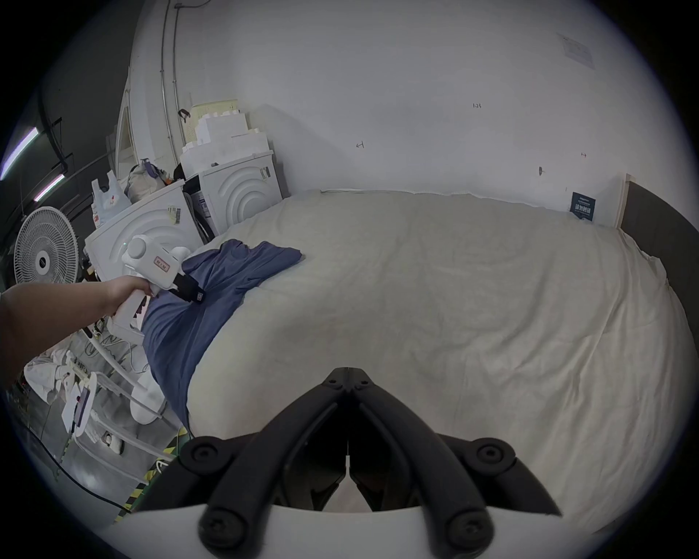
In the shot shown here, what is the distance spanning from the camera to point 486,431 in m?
0.154

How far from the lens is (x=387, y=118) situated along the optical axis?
2.816ft

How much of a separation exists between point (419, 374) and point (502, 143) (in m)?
1.093

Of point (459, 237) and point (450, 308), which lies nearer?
point (450, 308)

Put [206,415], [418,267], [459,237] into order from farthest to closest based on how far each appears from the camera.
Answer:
[459,237] → [418,267] → [206,415]

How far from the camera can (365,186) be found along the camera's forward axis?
1157mm

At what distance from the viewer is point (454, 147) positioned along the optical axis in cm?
80.2

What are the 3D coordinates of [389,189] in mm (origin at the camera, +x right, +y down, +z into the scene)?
(226, -517, 1104)

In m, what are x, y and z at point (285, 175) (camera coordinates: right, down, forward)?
(-0.479, -0.774, 1.364)

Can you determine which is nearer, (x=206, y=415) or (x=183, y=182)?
(x=206, y=415)

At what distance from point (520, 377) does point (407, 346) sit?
0.551ft

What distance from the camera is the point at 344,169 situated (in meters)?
1.146

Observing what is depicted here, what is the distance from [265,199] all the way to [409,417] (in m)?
1.399

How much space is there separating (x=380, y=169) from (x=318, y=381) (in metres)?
1.129

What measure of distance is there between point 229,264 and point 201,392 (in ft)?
1.352

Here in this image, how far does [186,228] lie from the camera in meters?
0.785

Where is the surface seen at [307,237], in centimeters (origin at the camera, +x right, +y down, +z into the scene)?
(-12.7, -12.7, 61.0)

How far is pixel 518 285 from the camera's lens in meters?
0.313

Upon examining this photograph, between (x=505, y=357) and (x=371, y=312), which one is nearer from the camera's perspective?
(x=505, y=357)

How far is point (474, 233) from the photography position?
495 millimetres

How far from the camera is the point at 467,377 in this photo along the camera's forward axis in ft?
0.702

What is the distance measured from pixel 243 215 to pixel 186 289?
87.8 cm

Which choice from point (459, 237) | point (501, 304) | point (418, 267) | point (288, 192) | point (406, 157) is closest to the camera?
point (501, 304)
